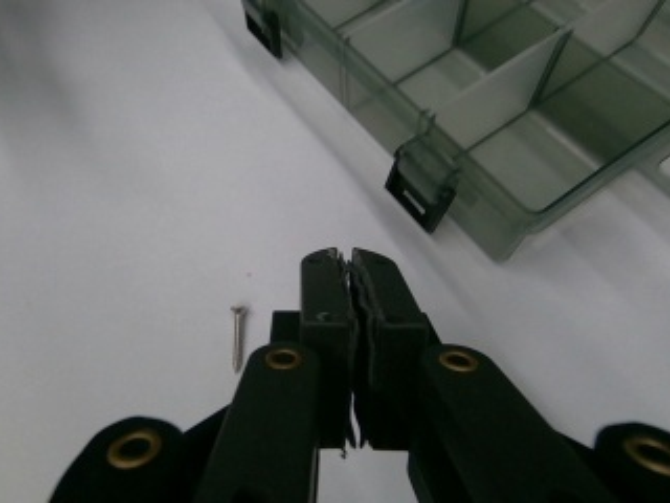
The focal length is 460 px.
depth from camera for pixel <135, 66>
[mm]
approximately 236 millimeters
camera to pixel <151, 388> longer than camera to pixel <522, 105>? Reply YES or NO.
NO
Tell me how far it is between pixel <88, 418> and pixel <522, 105>. [mm]
approximately 213 millimeters
Taking depth into account, what's the distance between pixel <135, 66> and pixel <260, 233>? [mm]
approximately 128 millimeters
In three-dimensional space, how far apart are pixel <19, 307> and pixel <310, 248>? [mm]
approximately 128 millimeters
I'd like the distance from the camera to pixel <19, 307>. [mm]
approximately 185 millimeters
